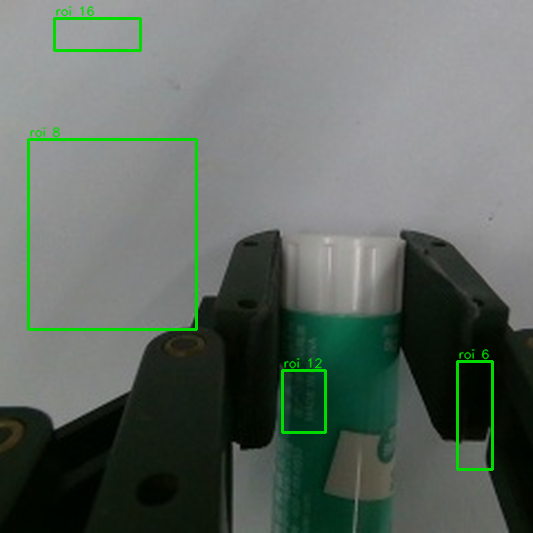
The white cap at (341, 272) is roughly 1.3 cm across.
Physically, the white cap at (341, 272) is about 2.1 cm in length.
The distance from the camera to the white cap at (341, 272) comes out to 8.2 cm.
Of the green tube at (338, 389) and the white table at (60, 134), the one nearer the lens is the green tube.
